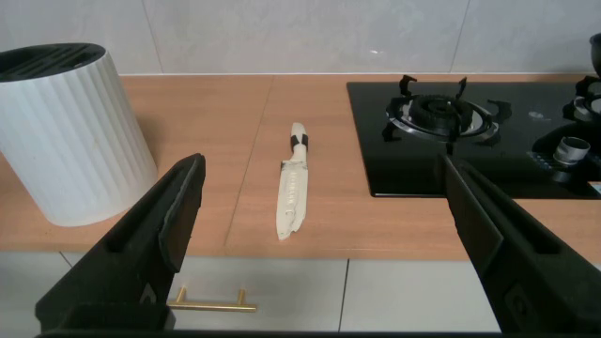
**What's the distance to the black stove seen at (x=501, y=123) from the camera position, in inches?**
22 in.

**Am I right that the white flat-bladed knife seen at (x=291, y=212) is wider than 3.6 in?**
No.

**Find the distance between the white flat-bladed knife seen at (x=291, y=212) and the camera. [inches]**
15 in.

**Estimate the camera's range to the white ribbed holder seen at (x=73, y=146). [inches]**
14 in.

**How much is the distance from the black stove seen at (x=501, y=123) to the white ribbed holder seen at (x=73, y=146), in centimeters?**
67 cm.

